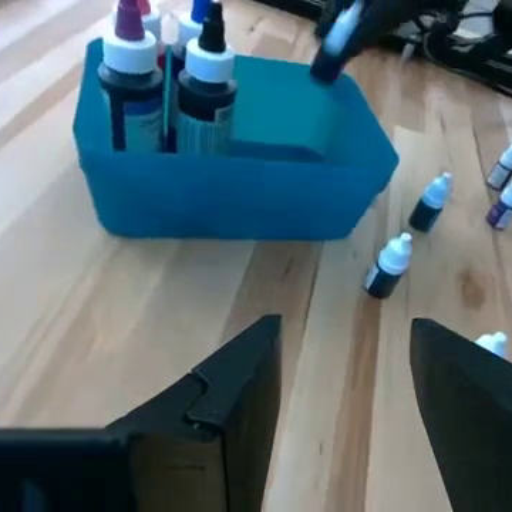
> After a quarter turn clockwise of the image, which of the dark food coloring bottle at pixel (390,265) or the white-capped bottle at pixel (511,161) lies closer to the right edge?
the white-capped bottle
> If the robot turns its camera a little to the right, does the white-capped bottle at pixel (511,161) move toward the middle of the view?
yes
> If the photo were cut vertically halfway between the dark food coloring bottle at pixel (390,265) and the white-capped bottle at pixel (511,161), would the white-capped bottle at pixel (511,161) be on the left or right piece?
right
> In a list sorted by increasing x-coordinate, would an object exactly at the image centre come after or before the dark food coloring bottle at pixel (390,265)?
before
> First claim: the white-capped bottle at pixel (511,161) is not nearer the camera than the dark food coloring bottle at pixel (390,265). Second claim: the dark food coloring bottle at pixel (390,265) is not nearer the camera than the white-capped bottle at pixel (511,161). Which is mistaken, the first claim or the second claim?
the second claim
